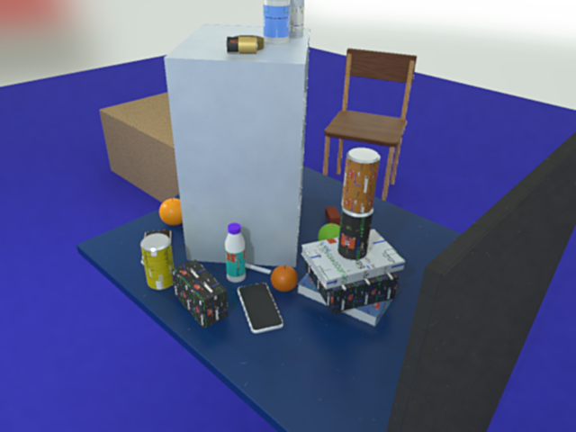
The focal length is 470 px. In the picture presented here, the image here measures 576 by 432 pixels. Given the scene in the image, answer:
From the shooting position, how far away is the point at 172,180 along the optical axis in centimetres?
269.0

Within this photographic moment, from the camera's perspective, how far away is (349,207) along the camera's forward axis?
96.1 cm

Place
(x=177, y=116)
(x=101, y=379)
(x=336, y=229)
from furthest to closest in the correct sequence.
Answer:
(x=101, y=379)
(x=336, y=229)
(x=177, y=116)

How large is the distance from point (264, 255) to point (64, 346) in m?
1.216

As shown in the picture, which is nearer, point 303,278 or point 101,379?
point 303,278

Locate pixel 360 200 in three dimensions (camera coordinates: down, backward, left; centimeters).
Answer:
(-3.2, -94.4, -14.7)

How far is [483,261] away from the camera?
1.780 feet

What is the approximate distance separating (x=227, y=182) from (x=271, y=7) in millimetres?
393

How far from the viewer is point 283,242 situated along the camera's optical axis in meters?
1.153

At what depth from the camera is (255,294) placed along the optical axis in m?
1.090

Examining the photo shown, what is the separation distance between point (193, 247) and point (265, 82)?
0.464 m

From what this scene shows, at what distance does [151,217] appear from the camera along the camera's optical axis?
4.496ft

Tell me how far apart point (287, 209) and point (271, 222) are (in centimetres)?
5.6

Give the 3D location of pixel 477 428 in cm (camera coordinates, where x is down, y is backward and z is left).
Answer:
(59.3, -129.8, -52.7)

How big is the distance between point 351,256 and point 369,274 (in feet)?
0.180

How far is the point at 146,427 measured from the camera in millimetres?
1623

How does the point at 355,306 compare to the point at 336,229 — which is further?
the point at 336,229

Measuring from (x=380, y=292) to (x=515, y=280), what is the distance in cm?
31.9

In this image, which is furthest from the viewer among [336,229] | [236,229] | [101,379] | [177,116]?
[101,379]

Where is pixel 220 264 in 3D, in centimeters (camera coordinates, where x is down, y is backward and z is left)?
(12.3, -119.5, 17.4)

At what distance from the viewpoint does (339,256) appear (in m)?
1.044

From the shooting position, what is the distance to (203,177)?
107.0 cm

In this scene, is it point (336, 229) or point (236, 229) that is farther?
point (336, 229)
